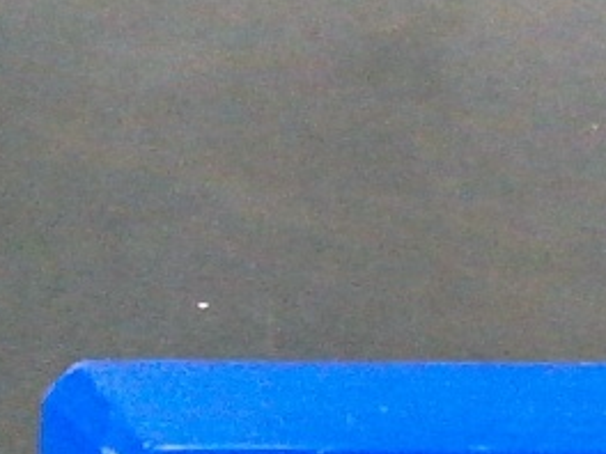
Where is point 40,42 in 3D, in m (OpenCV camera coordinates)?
(-0.172, -0.121, 0.601)

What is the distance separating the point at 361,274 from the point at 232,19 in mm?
271

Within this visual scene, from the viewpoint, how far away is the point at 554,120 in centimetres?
57.9

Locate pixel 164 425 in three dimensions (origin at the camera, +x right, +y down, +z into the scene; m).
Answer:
(-0.010, 0.014, 0.063)

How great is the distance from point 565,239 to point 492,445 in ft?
1.441

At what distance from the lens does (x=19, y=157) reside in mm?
499

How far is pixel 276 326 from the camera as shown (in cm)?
41.5

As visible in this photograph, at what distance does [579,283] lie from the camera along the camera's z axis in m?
0.458

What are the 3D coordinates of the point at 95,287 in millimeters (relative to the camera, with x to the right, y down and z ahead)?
(-97, 28, 423)

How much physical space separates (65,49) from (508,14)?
0.321 metres

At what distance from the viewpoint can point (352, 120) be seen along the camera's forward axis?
556 millimetres

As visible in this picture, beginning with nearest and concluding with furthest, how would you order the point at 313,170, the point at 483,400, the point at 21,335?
the point at 483,400
the point at 21,335
the point at 313,170

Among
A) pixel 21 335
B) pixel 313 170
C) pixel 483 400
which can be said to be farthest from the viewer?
pixel 313 170

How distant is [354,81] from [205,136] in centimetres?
11.7

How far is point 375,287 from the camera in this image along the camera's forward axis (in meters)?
0.441

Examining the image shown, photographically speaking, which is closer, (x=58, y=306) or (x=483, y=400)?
(x=483, y=400)

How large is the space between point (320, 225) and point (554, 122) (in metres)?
0.189

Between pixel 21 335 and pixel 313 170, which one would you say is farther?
pixel 313 170

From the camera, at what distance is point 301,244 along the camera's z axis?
1.511 ft

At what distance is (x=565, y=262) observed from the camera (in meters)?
0.470

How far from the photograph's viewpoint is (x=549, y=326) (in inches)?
17.01

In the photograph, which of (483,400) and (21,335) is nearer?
(483,400)
